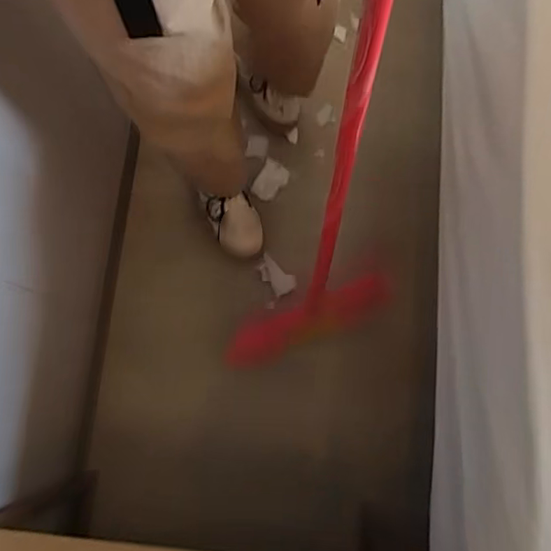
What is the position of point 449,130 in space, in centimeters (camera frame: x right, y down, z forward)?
(26.1, -21.7, 78.9)

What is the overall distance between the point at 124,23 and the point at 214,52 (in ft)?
0.48

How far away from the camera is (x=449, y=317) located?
2.387 feet

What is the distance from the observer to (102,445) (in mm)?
1020

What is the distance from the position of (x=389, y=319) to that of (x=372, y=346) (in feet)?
0.23

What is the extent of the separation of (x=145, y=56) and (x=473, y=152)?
1.398ft

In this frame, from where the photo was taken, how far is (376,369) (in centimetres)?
110.8

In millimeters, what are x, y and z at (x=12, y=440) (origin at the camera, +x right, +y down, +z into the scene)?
(-374, 235, 750)

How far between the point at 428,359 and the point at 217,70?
71.7cm

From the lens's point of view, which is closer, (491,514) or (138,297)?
(491,514)

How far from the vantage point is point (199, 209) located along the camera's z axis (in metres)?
1.19

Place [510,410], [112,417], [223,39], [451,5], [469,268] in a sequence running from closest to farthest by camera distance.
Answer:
[510,410]
[223,39]
[469,268]
[451,5]
[112,417]

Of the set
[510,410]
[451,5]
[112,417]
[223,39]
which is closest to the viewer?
[510,410]

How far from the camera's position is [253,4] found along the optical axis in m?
0.67

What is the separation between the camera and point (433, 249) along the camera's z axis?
1061 millimetres

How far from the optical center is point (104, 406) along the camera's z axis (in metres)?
1.04

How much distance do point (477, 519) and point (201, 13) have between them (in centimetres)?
60.4

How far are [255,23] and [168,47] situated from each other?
240 millimetres

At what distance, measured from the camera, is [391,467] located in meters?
1.04

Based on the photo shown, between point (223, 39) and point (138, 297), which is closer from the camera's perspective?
point (223, 39)

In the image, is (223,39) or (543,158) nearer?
(543,158)

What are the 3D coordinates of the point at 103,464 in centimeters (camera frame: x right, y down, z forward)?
(-32.9, 36.3, 101.1)

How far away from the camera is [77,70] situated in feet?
2.75
